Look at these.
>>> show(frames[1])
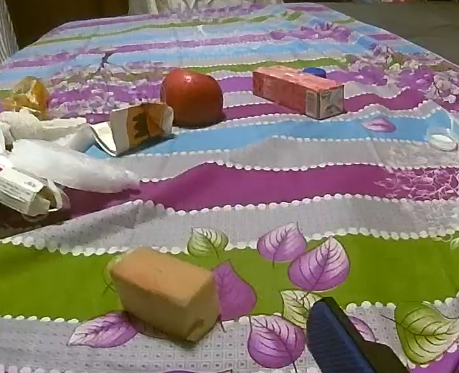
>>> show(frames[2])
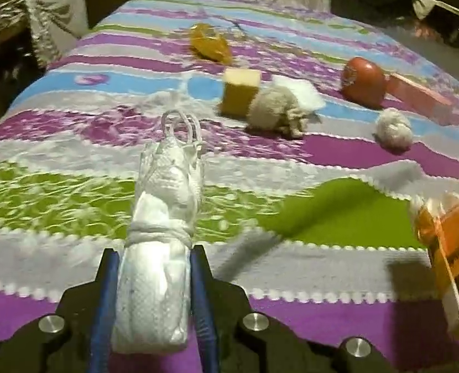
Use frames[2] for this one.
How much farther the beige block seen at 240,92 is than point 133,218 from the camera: 22.2 cm.
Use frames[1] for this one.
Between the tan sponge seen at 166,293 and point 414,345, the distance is 14.2 cm.
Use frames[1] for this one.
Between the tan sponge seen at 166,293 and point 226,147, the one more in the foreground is the tan sponge seen at 166,293.
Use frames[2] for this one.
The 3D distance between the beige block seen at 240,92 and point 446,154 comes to 28.4 cm.
